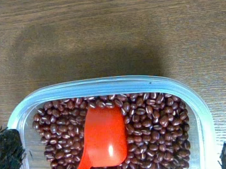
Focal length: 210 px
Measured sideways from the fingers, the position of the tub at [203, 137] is 5.7 centimetres right.
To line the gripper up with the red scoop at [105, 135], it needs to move 1.6 centimetres left.
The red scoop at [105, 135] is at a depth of 16.8 centimetres.
